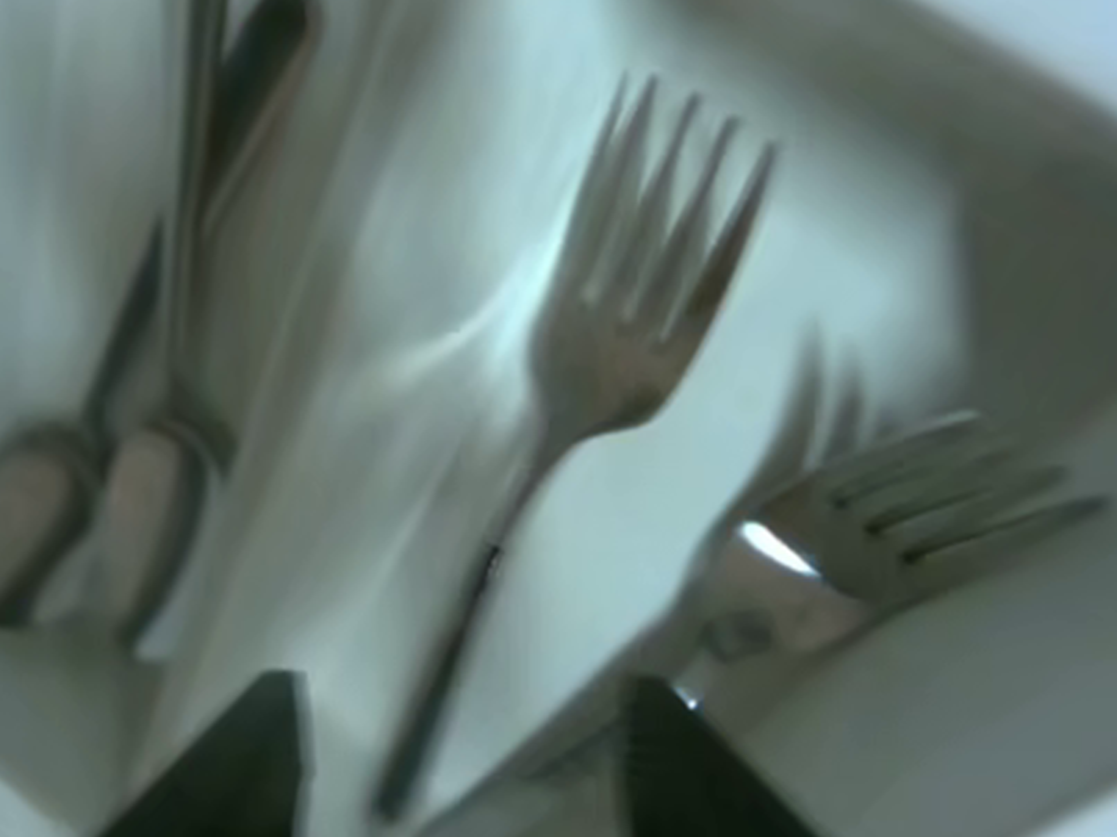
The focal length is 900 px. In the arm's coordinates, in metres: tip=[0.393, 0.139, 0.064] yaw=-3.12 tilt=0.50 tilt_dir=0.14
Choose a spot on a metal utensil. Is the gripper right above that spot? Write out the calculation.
Metal utensil: at (641, 278)
Going straight down, the gripper lands at: (651, 427)
Offset right in the picture ≈ -0.004 m
Offset up in the picture ≈ 0.025 m
Picture right, in the arm's axes = (cos(yaw), sin(yaw)) = (cos(-3.12), sin(-3.12)) = (-1.000, -0.022)
Picture up, in the arm's axes = (-sin(yaw), cos(yaw)) = (0.022, -1.000)
Move = offset right * picture right + offset up * picture up = -0.004 * (-1.000, -0.022) + 0.025 * (0.022, -1.000) = (0.005, -0.025) m
Target = tip + move = (0.393, 0.139) + (0.005, -0.025) = (0.398, 0.114) m
Distance to move = sqrt(0.005^2 + (-0.025)^2) = 0.025 m
Lined up (within 0.02 m)? 0.025 >= 0.02, so no
